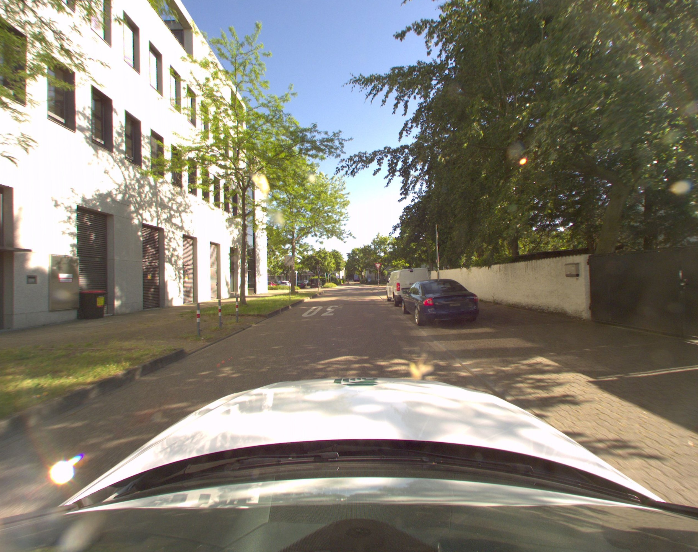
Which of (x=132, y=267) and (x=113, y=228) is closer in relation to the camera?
(x=113, y=228)

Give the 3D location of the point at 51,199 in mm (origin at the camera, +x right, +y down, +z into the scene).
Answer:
(-10134, -2564, 9270)

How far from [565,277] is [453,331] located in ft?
13.1

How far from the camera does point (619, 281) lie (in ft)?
21.0

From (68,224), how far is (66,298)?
2612mm

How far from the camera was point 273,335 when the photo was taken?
300 inches

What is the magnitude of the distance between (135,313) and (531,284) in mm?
16189

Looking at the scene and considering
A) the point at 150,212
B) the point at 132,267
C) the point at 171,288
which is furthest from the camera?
the point at 171,288

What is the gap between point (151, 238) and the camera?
14.1m

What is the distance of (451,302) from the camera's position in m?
7.73

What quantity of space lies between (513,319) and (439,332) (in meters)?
2.73

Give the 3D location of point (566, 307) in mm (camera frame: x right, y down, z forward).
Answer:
(6558, 943, 7994)

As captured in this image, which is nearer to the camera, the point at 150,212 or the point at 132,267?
the point at 132,267

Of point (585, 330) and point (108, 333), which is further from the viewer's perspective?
point (108, 333)

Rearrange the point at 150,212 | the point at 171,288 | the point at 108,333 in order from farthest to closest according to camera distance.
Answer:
the point at 171,288, the point at 150,212, the point at 108,333

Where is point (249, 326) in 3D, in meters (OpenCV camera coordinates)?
(-3.45, 1.73, 9.41)

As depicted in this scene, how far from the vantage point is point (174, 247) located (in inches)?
607

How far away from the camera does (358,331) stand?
25.1 ft

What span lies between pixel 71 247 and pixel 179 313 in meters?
4.21

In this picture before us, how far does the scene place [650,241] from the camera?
976 centimetres

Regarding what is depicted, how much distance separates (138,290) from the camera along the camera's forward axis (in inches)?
506

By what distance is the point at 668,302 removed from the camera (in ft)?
17.8

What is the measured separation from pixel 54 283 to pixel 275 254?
28.9 metres
